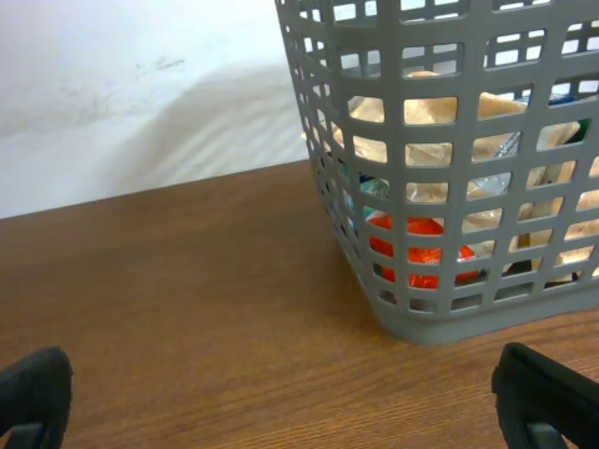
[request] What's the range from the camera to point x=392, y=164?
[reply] about 214 mm
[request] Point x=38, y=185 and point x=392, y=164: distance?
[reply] about 568 mm
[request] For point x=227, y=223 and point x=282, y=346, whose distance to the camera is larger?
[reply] point x=227, y=223
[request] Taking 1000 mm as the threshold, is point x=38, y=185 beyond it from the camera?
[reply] nope
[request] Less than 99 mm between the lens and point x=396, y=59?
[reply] nope
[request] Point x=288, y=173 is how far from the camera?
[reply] about 601 mm
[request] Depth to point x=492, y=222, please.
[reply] about 255 mm
